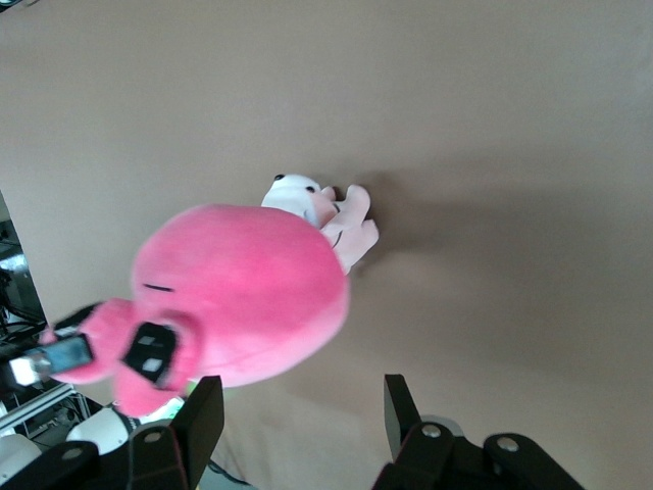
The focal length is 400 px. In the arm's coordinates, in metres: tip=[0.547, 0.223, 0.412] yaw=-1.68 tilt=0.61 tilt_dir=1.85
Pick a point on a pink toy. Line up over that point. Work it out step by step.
Pink toy: at (245, 296)
Going straight down, the gripper lands at: (497, 202)
Error right in the picture ≈ -0.107 m
Error up in the picture ≈ -0.017 m
Picture right, in the arm's axes = (cos(yaw), sin(yaw)) = (cos(-1.68), sin(-1.68)) = (-0.109, -0.994)
Picture up, in the arm's axes = (-sin(yaw), cos(yaw)) = (0.994, -0.109)
Move = error right × picture right + error up × picture up = -0.107 × (-0.109, -0.994) + (-0.017) × (0.994, -0.109) = (-0.005, 0.108) m
New position = tip + move = (0.547, 0.223) + (-0.005, 0.108) = (0.542, 0.331) m
Distance to move = √((-0.005)² + 0.108²) = 0.108 m
Lined up before moving (within 0.02 m)? 0.108 ≥ 0.02, so no
